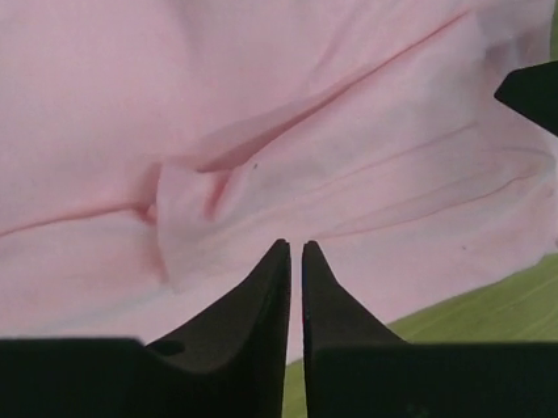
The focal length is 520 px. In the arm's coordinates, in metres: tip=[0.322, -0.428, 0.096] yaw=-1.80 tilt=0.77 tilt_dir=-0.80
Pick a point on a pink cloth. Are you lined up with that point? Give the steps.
Pink cloth: pixel (250, 89)
Going straight down, the gripper lands at: (213, 182)
Offset right in the image: about 0.018 m
Offset up in the image: about 0.039 m
Image right, in the arm's axes = (cos(yaw), sin(yaw)) = (cos(-1.80), sin(-1.80)) = (-0.227, -0.974)
Image up, in the arm's axes = (-sin(yaw), cos(yaw)) = (0.974, -0.227)
Move = offset right * image right + offset up * image up = 0.018 * (-0.227, -0.974) + 0.039 * (0.974, -0.227) = (0.034, -0.026) m
Target = tip + move = (0.322, -0.428) + (0.034, -0.026) = (0.356, -0.454) m
Distance to move = sqrt(0.034^2 + (-0.026)^2) = 0.043 m
Lined up (within 0.02 m)? 0.043 >= 0.02, so no
